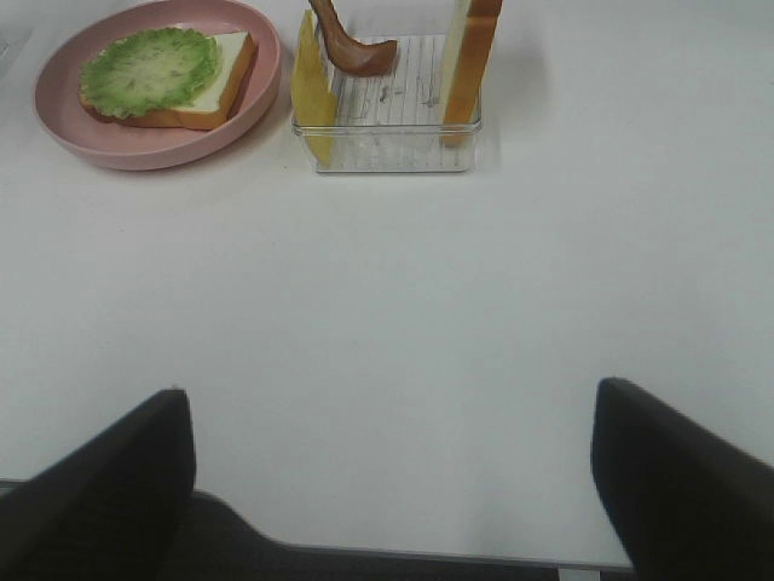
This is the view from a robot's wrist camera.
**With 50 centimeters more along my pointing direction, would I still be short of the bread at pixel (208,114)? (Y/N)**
N.

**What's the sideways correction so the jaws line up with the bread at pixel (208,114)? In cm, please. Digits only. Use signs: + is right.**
-12.9

